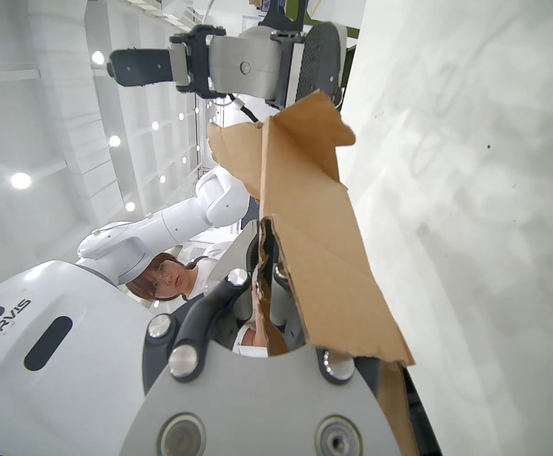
How far is the spot at <132, 23> from where the picture was taken in meters?
about 3.755 metres
How far is the spot at <433, 207> from where the picture was taken in meters?
about 0.220 metres
How far is the spot at <434, 425> from where the picture was taken in meters?
about 0.181 metres
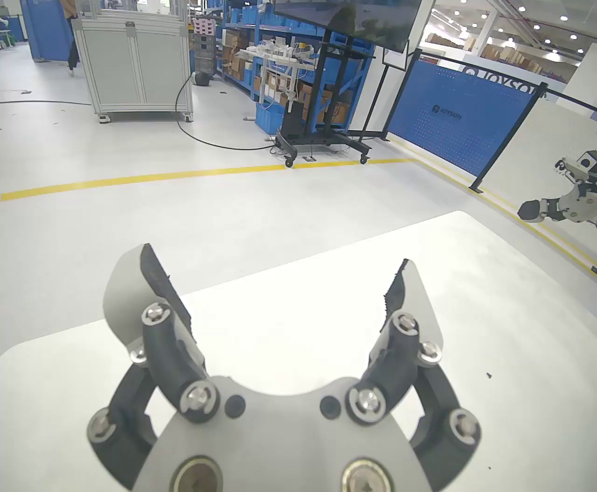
How far is the spot at <59, 442> from where the picture was taken in meters?
about 0.159 metres
How far is the spot at <251, 200> from where the picture was taken in meters?
about 1.590 metres
How far is the spot at <303, 419> from where the picture was taken in meters?
about 0.053 metres
